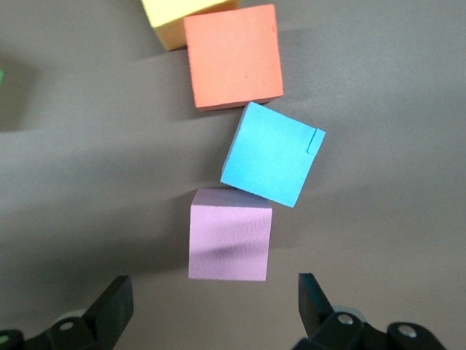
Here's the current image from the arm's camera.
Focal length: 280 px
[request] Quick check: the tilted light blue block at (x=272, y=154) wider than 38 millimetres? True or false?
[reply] true
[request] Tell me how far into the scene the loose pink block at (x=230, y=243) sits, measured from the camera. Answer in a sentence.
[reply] Looking through the camera, the loose pink block at (x=230, y=243) is about 21.2 centimetres away.
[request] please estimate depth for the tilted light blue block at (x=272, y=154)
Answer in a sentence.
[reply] Relative to the camera, the tilted light blue block at (x=272, y=154) sits at a depth of 20.4 centimetres.
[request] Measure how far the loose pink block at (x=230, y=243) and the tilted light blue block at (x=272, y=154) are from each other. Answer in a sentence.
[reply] Between the loose pink block at (x=230, y=243) and the tilted light blue block at (x=272, y=154), the distance is 7.3 centimetres.
